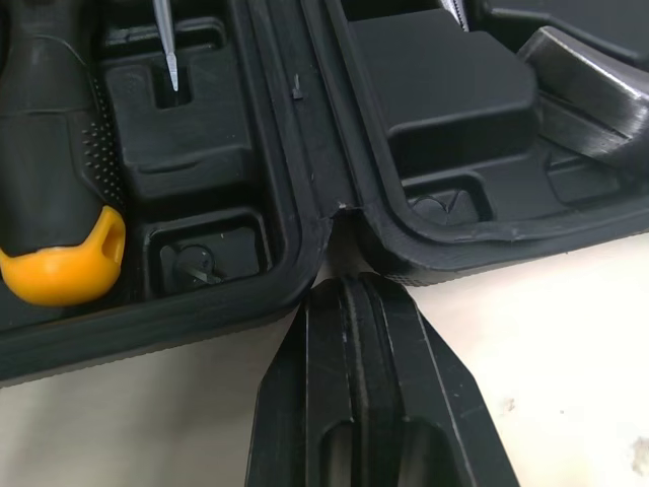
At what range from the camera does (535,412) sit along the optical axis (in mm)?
94

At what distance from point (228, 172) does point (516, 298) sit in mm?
78

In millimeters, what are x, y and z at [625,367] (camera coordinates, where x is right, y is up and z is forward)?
(74, -30, 98)

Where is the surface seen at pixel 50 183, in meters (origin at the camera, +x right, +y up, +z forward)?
(-0.052, 0.012, 0.076)

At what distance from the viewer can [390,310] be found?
76 millimetres

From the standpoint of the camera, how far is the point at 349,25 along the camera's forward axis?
9.2cm

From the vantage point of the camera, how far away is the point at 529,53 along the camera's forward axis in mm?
99

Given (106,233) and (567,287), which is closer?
(106,233)

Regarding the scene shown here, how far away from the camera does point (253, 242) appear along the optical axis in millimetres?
95

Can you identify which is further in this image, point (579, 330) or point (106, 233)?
point (579, 330)

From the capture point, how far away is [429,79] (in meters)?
0.094

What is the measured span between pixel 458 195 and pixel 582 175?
0.107ft

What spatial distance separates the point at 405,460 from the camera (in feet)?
0.191

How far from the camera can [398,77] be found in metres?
0.094

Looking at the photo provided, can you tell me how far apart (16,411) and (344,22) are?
0.115 meters

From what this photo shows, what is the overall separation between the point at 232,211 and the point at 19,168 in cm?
4.2

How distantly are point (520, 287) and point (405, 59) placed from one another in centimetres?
6.5

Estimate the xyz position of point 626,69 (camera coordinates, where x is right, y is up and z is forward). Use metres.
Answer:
(0.070, 0.041, 0.091)

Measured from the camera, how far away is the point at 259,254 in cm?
9.4

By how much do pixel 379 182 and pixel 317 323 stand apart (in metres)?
0.029
